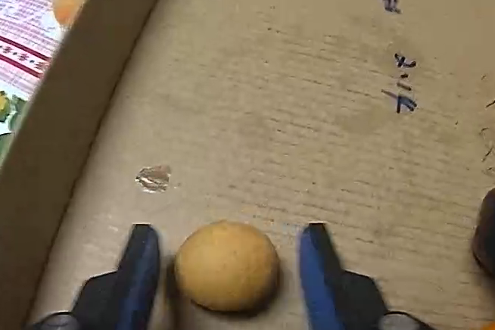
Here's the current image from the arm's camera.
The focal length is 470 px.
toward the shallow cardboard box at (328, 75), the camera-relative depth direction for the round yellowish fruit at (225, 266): farther
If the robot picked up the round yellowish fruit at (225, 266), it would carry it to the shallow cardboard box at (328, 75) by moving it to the right in the frame.
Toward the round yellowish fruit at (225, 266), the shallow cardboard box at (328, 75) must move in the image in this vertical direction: down.
